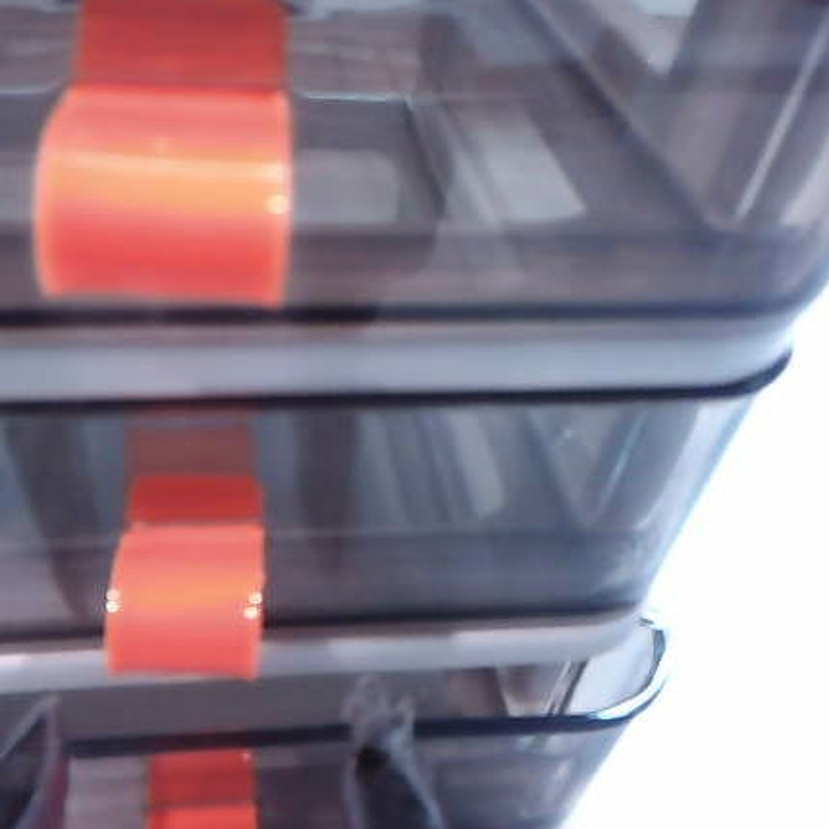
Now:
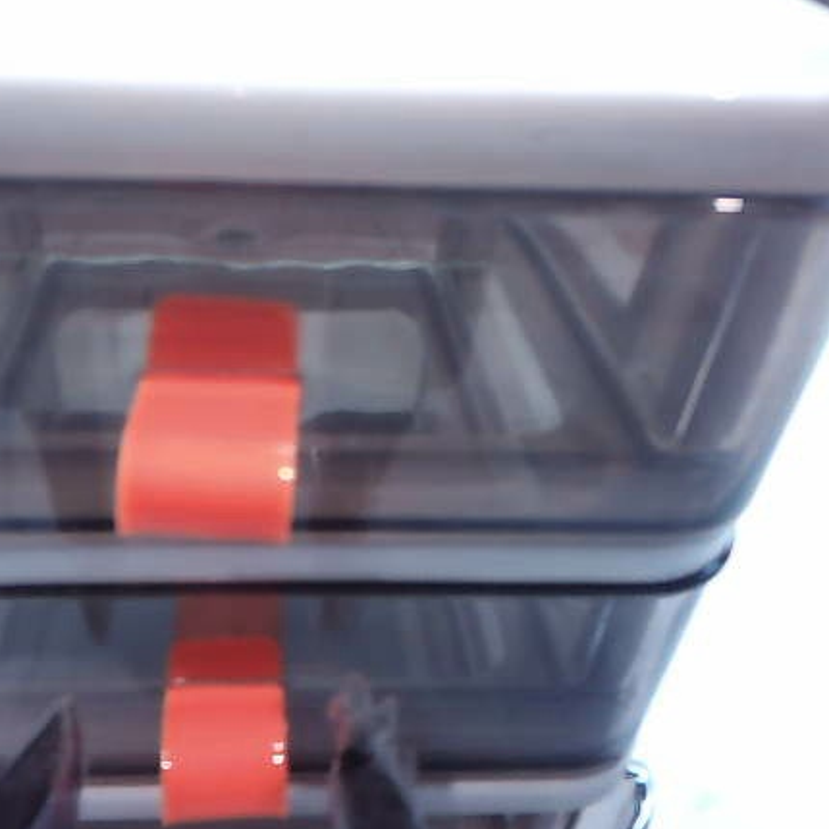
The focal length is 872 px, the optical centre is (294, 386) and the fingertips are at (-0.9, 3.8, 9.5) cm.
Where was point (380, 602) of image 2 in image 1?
[376, 420]
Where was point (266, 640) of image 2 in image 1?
[240, 476]
